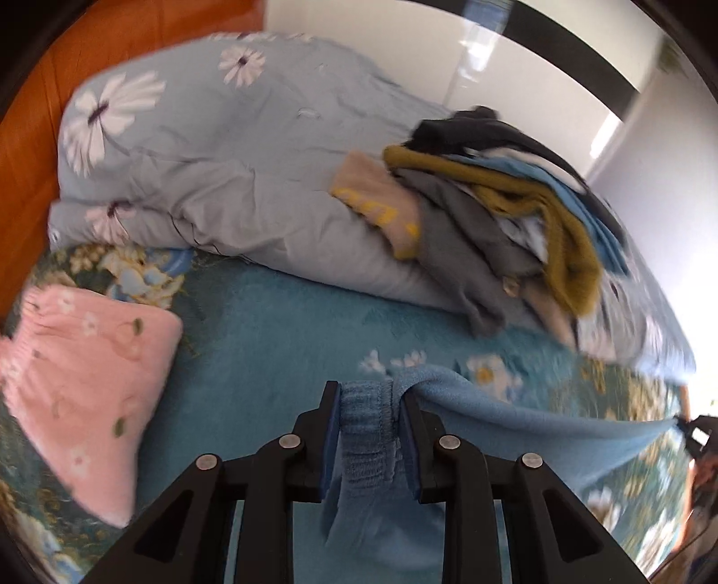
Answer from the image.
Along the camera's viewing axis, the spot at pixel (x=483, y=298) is 294 mm out.
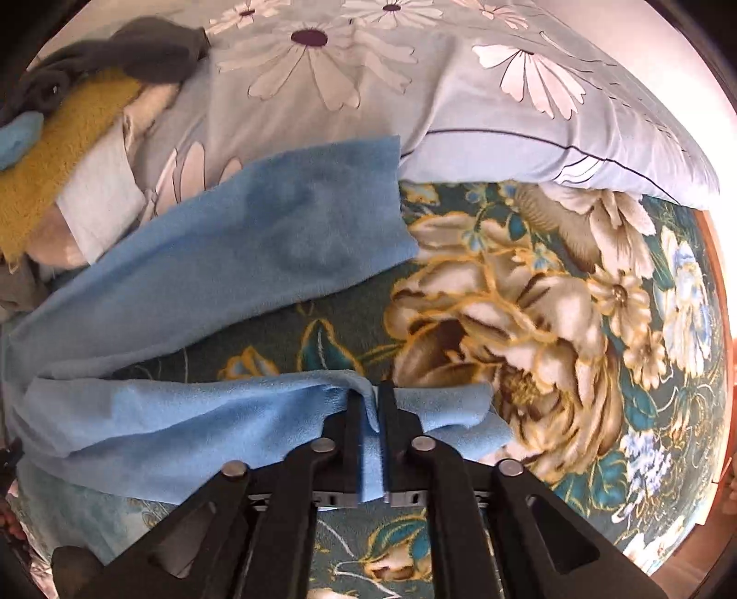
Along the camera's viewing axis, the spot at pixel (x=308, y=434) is 128 mm out.
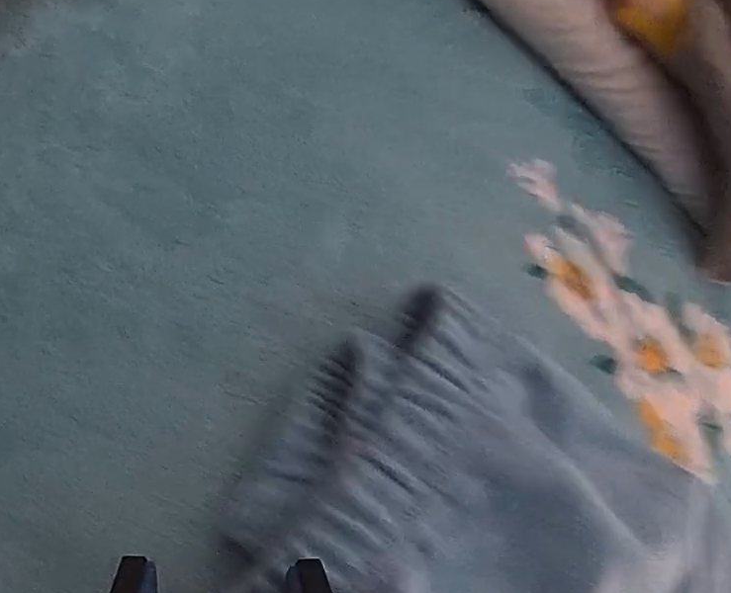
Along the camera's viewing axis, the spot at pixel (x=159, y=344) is 140 mm out.
